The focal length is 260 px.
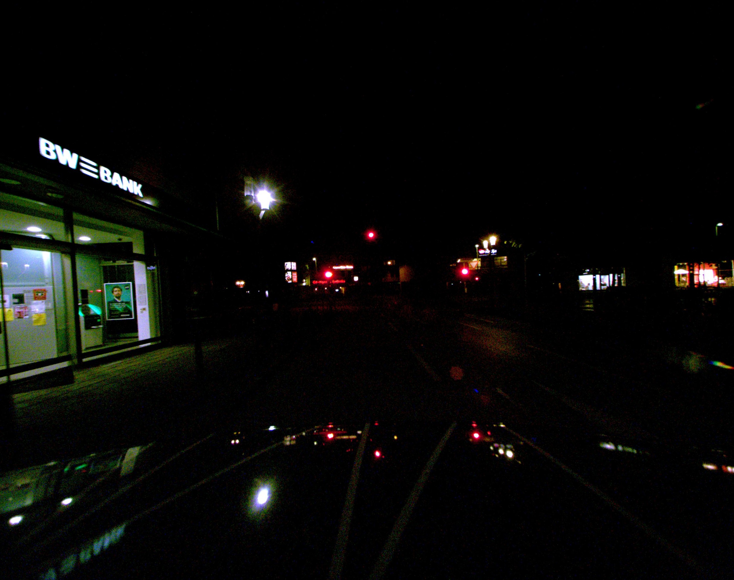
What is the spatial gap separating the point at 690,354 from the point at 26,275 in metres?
15.5

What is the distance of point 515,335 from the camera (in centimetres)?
859

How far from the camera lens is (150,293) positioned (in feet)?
25.4

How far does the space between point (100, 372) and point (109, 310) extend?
12.9ft

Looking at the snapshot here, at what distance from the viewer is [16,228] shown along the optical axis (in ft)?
18.5

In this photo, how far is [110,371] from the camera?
5.77 metres

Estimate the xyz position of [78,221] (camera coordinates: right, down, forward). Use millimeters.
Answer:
(-6728, -1645, 5974)

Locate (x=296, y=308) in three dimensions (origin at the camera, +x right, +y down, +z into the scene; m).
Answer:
(-7.71, 1.64, 27.74)

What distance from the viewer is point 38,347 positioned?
6.59 m

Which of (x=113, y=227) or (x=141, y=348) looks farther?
(x=141, y=348)

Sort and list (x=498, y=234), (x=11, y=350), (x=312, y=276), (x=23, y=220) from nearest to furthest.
(x=23, y=220), (x=11, y=350), (x=498, y=234), (x=312, y=276)

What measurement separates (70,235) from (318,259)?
161 feet

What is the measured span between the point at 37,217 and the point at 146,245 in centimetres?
224

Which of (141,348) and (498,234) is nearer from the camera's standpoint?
(141,348)

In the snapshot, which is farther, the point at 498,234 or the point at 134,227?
the point at 498,234

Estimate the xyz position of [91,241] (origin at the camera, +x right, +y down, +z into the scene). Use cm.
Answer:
(-775, -144, 722)

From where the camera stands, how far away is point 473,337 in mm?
8549

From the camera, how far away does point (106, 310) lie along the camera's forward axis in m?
8.45

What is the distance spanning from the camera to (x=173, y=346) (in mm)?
8398

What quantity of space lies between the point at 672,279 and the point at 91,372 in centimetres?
5790

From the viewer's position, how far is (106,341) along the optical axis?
8.87m

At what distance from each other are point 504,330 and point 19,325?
1428 cm

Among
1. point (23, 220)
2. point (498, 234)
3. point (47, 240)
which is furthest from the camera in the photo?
point (498, 234)
